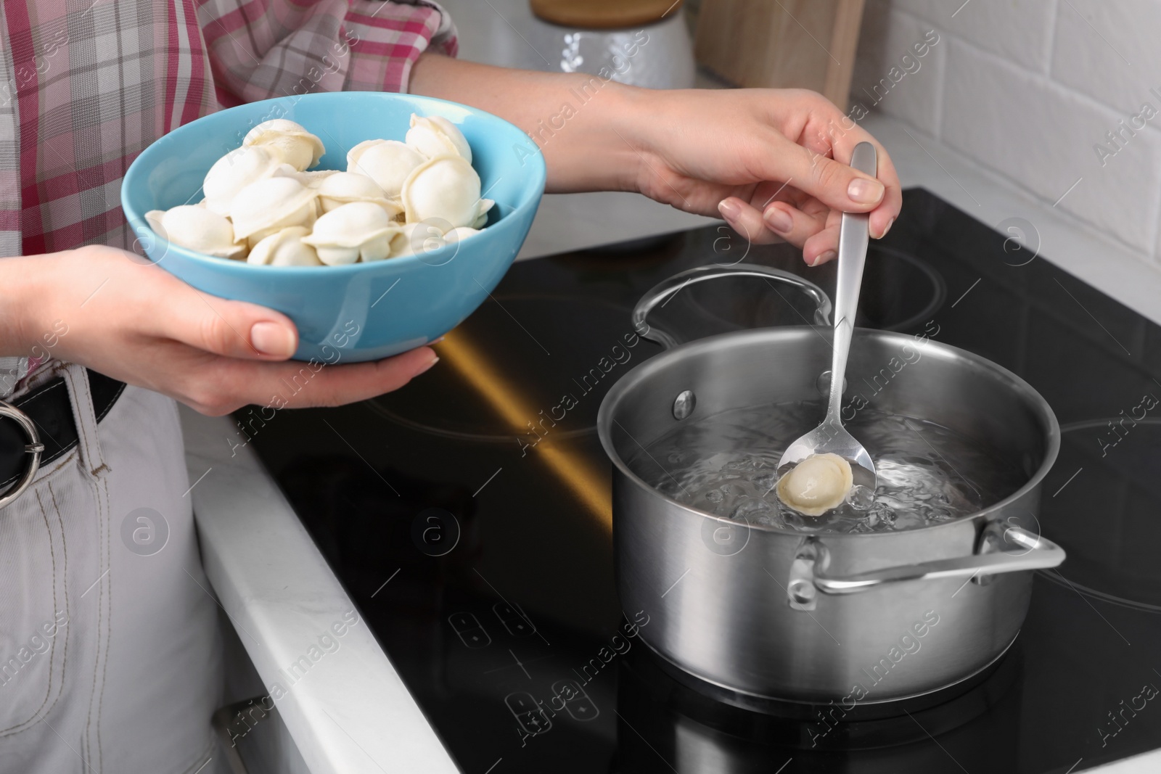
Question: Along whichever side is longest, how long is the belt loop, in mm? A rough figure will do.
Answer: around 57 mm

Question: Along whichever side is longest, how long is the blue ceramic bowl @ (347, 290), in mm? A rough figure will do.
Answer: around 177 mm

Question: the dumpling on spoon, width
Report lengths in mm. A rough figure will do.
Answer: around 36 mm

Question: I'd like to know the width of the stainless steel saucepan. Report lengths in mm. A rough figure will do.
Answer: around 195 mm

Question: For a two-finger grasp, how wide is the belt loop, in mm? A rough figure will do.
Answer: around 10 mm

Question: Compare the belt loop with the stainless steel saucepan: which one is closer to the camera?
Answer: the stainless steel saucepan

